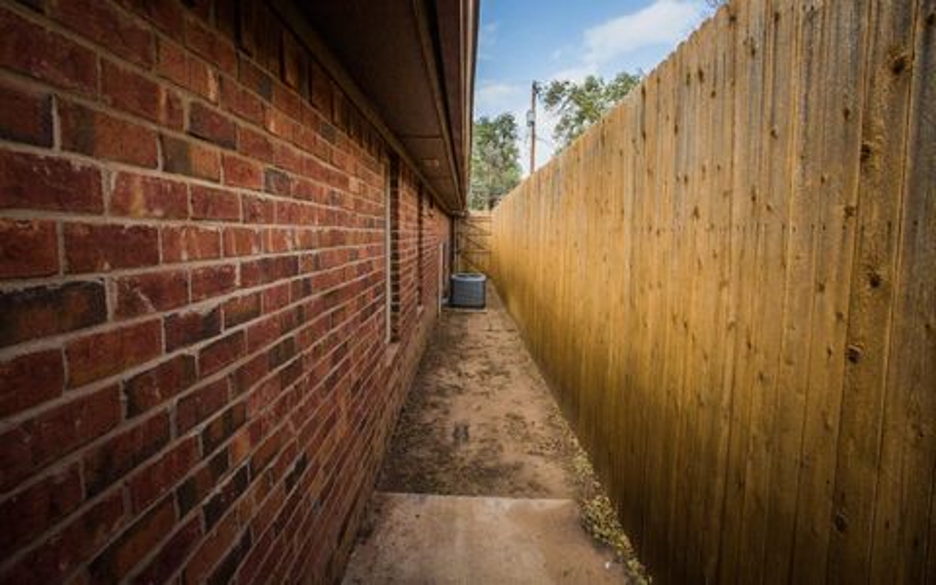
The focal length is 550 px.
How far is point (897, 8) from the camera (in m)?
0.84
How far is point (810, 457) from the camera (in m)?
0.91
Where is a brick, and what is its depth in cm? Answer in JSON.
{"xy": [112, 351], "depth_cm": 78.6}
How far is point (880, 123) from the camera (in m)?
0.85
